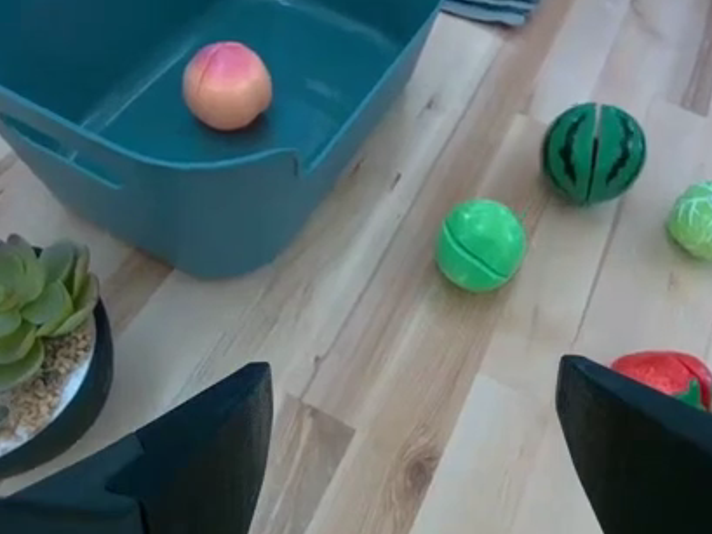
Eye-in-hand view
Please report the distance between the lens and point (227, 141).
approximately 14.5 inches

Give an estimate of the distance between point (364, 89) and point (84, 381).
approximately 10.8 inches

Tell me the distance from the viewpoint to point (84, 381).
approximately 8.9 inches

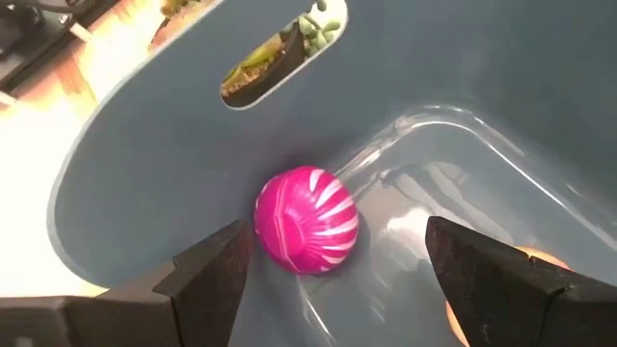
Please report the distance between the lens and point (422, 109).
approximately 7.1 inches

Give an estimate of the distance between point (422, 109) and point (65, 290).
approximately 10.8 inches

Tell me the distance from the viewpoint to point (267, 243).
approximately 5.8 inches

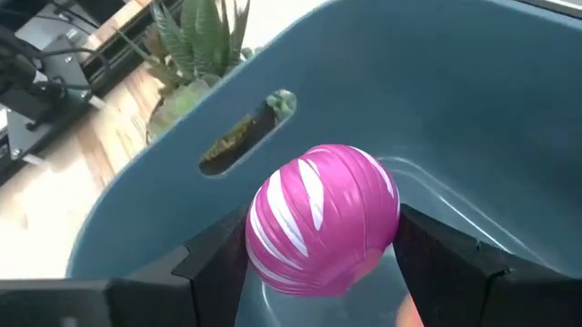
Please report the distance between the lens and point (208, 189).
approximately 6.0 inches

Give an estimate of the distance between point (97, 227) and point (143, 100).
approximately 10.6 inches

Tell me the distance from the viewpoint to point (352, 266).
approximately 3.4 inches

